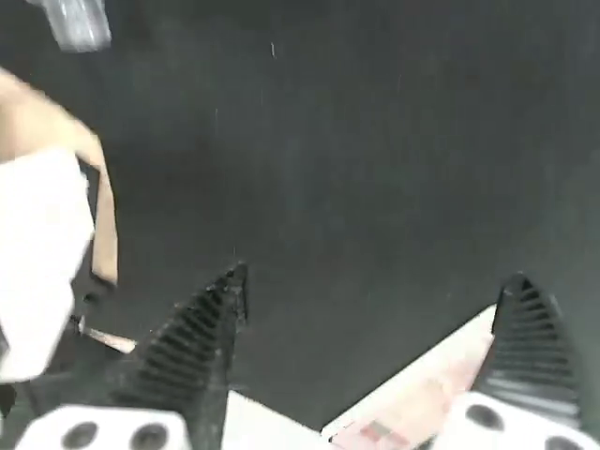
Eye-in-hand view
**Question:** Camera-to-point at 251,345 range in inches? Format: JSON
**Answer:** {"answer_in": 10.0}

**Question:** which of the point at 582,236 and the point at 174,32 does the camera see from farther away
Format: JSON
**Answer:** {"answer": "point at 582,236"}

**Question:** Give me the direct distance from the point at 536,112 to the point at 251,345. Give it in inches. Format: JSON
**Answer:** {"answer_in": 8.0}

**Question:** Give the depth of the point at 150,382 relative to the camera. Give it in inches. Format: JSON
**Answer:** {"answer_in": 3.4}

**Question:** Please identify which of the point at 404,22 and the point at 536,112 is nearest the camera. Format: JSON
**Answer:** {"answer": "point at 404,22"}

